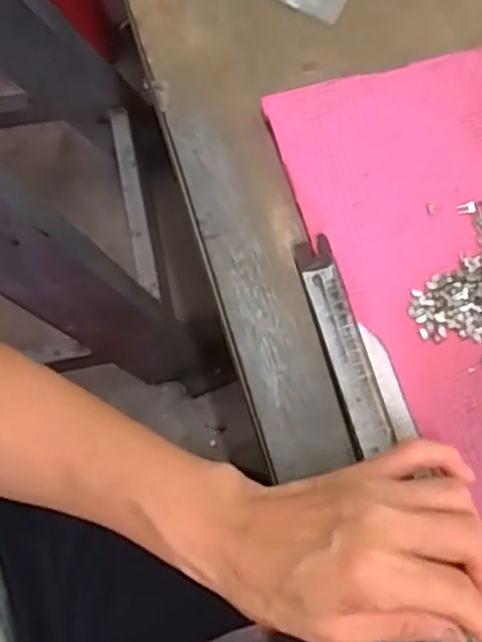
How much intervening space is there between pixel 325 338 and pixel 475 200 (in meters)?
0.124

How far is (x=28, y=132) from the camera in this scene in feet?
3.813

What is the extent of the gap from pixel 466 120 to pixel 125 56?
98.1 centimetres

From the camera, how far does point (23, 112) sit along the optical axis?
1.047 m

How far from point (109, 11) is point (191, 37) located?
33.43 inches

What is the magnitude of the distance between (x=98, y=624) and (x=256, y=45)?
0.449 metres

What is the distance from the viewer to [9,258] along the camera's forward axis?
703 millimetres

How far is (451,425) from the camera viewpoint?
0.359 meters

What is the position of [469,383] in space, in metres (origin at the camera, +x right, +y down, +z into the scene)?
(0.127, 0.034, 0.364)

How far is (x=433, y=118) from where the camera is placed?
0.405 m

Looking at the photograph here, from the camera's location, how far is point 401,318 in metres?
0.372

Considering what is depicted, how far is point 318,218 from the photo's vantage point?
0.389 meters

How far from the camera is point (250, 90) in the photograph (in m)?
0.425

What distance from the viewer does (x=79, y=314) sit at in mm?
844

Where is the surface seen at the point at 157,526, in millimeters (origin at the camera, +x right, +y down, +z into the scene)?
(-36, 94, 323)

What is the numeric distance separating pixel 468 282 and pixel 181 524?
200 millimetres

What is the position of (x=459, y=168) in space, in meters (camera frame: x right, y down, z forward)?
(0.132, -0.092, 0.396)
